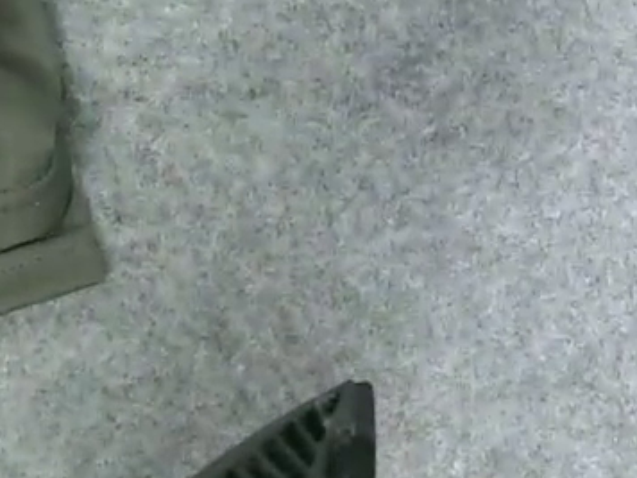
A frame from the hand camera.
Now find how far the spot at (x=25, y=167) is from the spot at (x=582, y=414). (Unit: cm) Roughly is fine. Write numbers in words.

nineteen centimetres

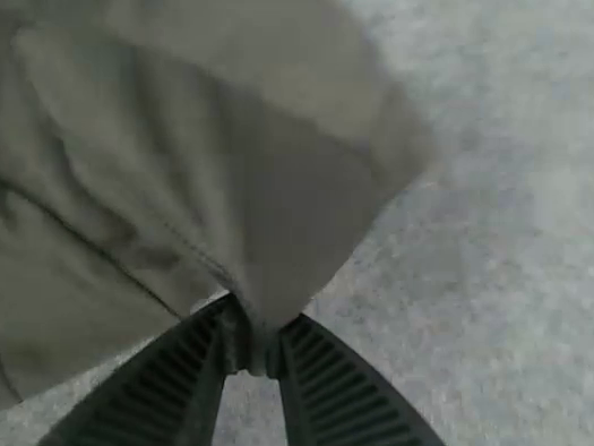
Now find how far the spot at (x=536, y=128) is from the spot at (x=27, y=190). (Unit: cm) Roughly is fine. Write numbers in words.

twenty-eight centimetres

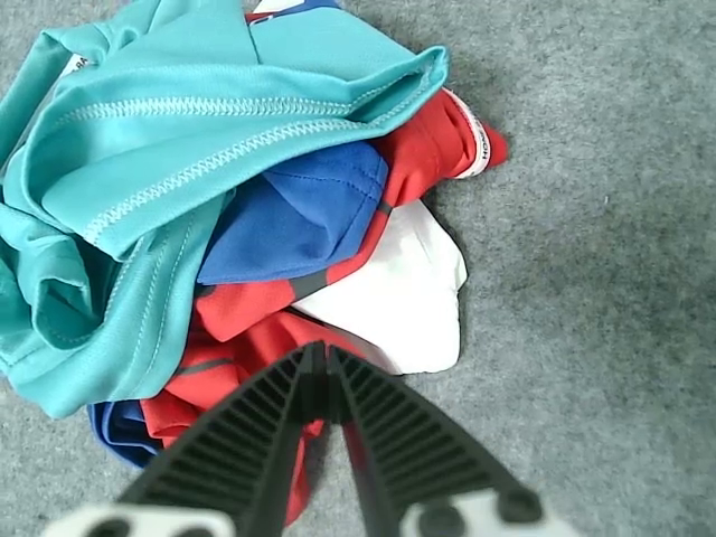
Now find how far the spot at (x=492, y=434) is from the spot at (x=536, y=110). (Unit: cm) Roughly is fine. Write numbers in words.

sixteen centimetres

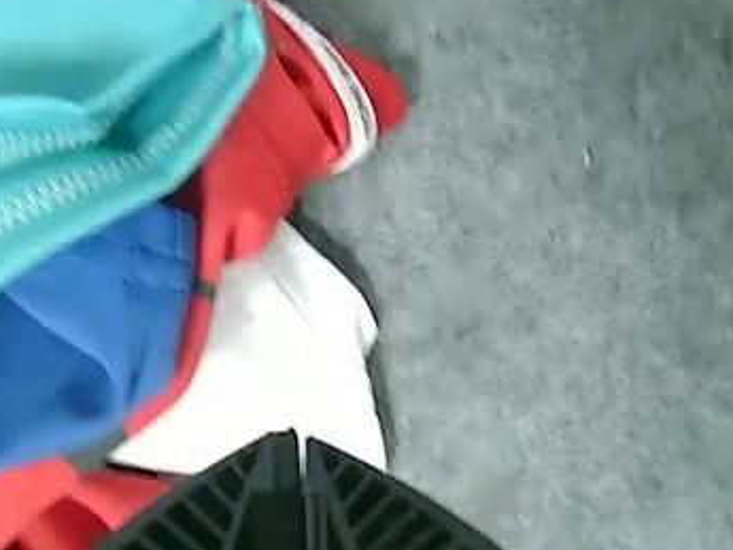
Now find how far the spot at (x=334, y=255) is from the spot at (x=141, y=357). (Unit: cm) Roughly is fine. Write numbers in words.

nine centimetres

